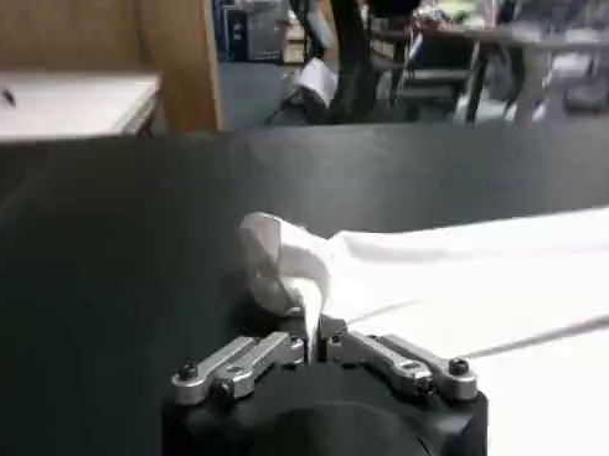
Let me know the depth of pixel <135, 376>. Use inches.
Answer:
~8.2 inches
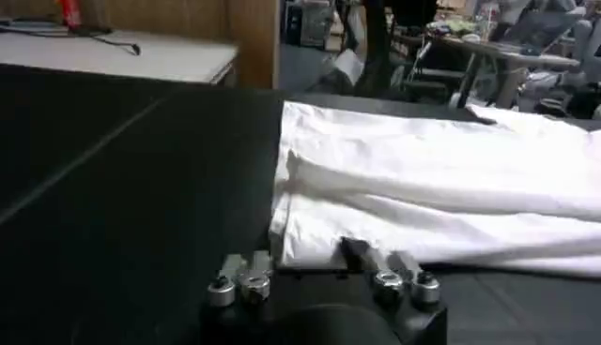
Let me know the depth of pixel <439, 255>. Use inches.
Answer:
~9.3 inches
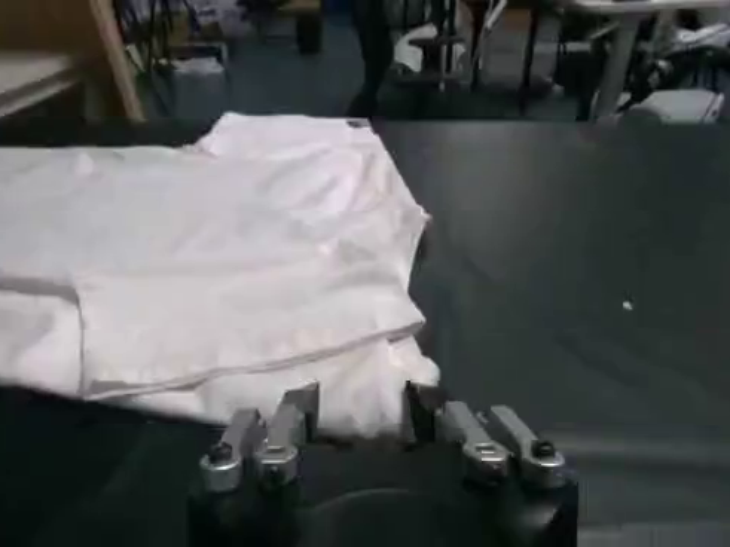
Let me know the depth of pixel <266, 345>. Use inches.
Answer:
~9.9 inches
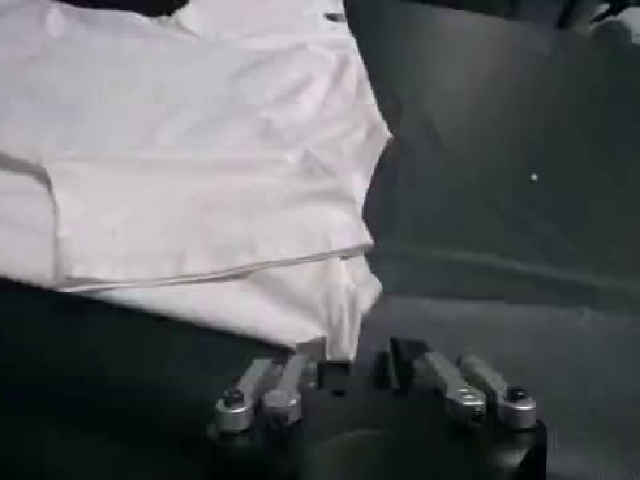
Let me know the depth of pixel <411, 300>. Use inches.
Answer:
~9.5 inches
